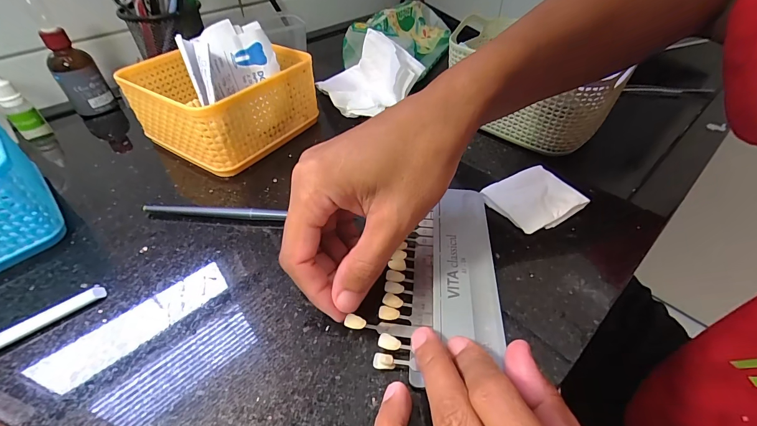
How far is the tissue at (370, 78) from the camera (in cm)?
37.5
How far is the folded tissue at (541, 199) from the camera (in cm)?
26.3
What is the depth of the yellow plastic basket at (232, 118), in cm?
33.6
